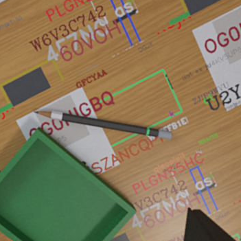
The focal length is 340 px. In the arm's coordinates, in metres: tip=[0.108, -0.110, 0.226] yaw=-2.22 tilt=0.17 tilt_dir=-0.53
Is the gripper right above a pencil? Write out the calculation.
Pencil: at (106, 124)
Going straight down, the gripper lands at: (62, 133)
Gap right in the image ≈ 0.040 m
Gap up in the image ≈ 0.009 m
Image right, in the arm's axes = (cos(yaw), sin(yaw)) = (cos(-2.22), sin(-2.22)) = (-0.605, -0.797)
Image up, in the arm's axes = (-sin(yaw), cos(yaw)) = (0.797, -0.605)
Move = gap right × image right + gap up × image up = 0.040 × (-0.605, -0.797) + 0.009 × (0.797, -0.605) = (-0.017, -0.037) m
Goal = tip + move = (0.108, -0.110) + (-0.017, -0.037) = (0.091, -0.147) m
Length of the move = √((-0.017)² + (-0.037)²) = 0.041 m
Lined up (within 0.02 m)? 0.041 ≥ 0.02, so no
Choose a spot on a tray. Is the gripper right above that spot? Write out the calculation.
Tray: at (54, 206)
Going straight down, the gripper lands at: (62, 133)
Gap right in the image ≈ -0.006 m
Gap up in the image ≈ -0.068 m
Image right, in the arm's axes = (cos(yaw), sin(yaw)) = (cos(-2.22), sin(-2.22)) = (-0.605, -0.797)
Image up, in the arm's axes = (-sin(yaw), cos(yaw)) = (0.797, -0.605)
Move = gap right × image right + gap up × image up = -0.006 × (-0.605, -0.797) + (-0.068) × (0.797, -0.605) = (-0.051, 0.046) m
Goal = tip + move = (0.108, -0.110) + (-0.051, 0.046) = (0.057, -0.064) m
Length of the move = √((-0.051)² + 0.046²) = 0.069 m
Lined up (within 0.02 m)? 0.069 ≥ 0.02, so no
